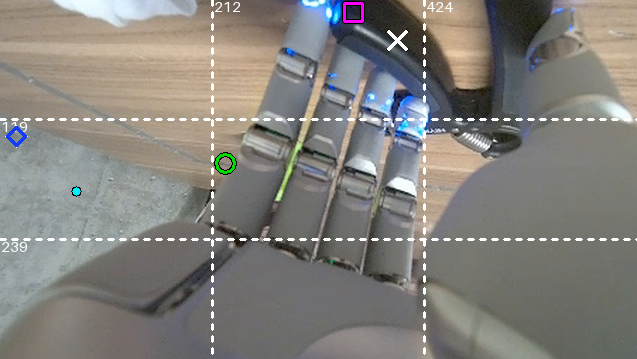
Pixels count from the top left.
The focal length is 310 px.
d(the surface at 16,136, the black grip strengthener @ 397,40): 61.3 cm
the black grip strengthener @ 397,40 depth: 12.1 cm
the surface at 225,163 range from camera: 50.5 cm
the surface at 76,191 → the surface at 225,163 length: 29.4 cm
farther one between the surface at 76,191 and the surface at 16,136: the surface at 76,191
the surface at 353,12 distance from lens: 11.6 cm
